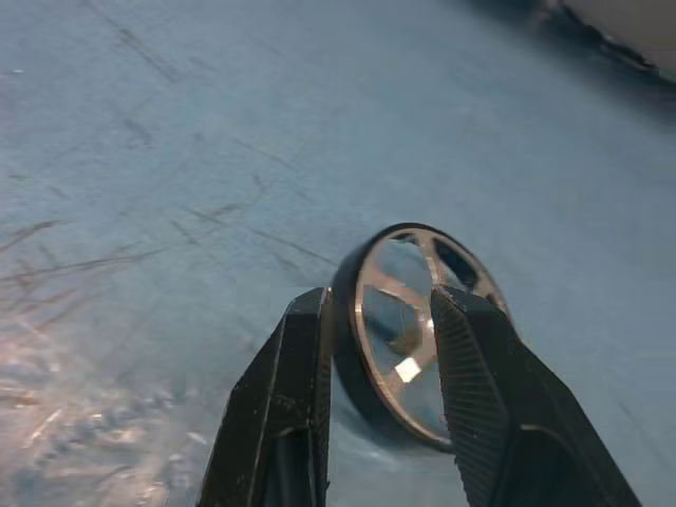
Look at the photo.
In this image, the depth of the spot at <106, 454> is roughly 12.5 cm.
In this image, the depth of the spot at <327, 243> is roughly 20.0 cm.
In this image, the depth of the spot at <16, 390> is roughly 12.4 cm.
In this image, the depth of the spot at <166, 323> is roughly 15.1 cm.
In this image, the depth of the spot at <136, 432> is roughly 13.0 cm.
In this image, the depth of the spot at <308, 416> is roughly 6.3 cm.
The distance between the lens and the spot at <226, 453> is 6.0 cm.
